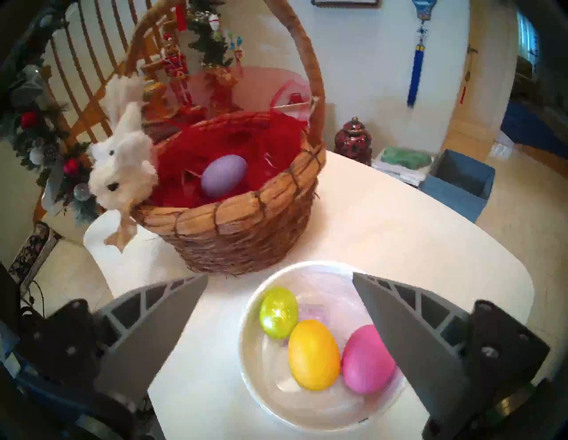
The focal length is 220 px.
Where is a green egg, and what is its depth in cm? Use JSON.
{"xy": [278, 312], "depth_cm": 17.9}
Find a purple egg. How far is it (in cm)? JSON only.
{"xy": [224, 175], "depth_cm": 21.2}
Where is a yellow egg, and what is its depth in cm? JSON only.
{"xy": [313, 353], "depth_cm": 15.1}
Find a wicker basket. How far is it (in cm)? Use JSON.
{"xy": [243, 224], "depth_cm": 18.1}
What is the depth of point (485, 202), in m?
0.874
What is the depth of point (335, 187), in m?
0.366
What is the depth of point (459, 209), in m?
1.000
